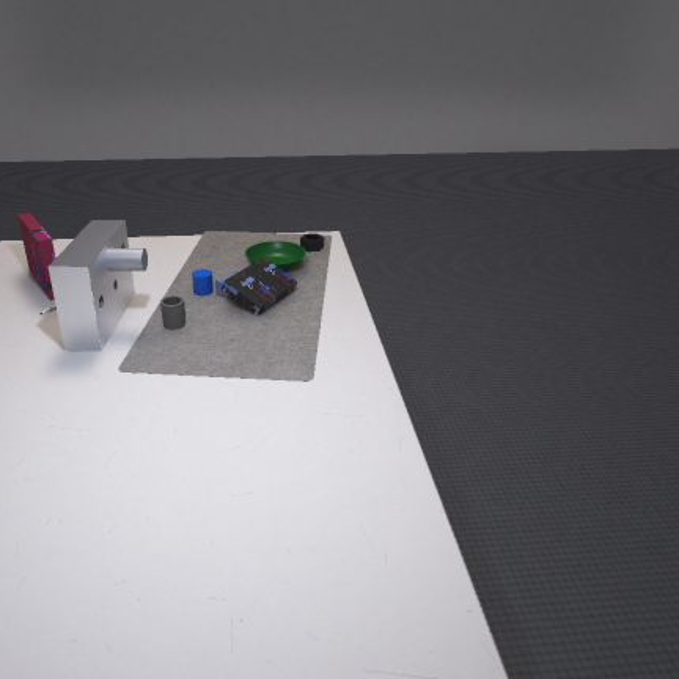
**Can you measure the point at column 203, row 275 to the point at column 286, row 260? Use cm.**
About 18.0 cm

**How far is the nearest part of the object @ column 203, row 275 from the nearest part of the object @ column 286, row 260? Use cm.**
About 8.2 cm

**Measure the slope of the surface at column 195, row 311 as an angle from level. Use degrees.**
About 0 degrees

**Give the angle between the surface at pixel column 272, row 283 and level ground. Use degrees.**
About 24 degrees

